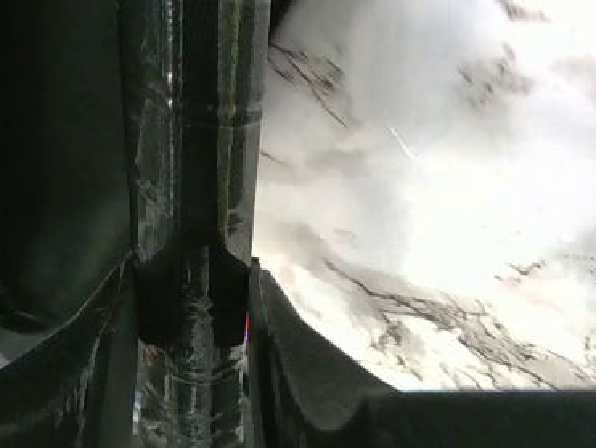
1. Need the farther of the racket located at [193, 48] and pixel [543, 374] from the camera. Use a full sentence.
Seen from the camera, of the racket located at [193, 48] and pixel [543, 374] the further one is pixel [543, 374].
2. Going by depth from the camera, is pixel [140, 386] the nearer one relative to pixel [68, 437]?
Nope
3. Which is nearest the camera out of pixel [301, 111] and pixel [583, 111]? Use a full sentence.
Between pixel [301, 111] and pixel [583, 111], the one more in the foreground is pixel [583, 111].
4. What's the z-distance of pixel [550, 159] from the camera, in inches? Use a full sentence.
Relative to the camera, pixel [550, 159] sits at a depth of 6.3 in.
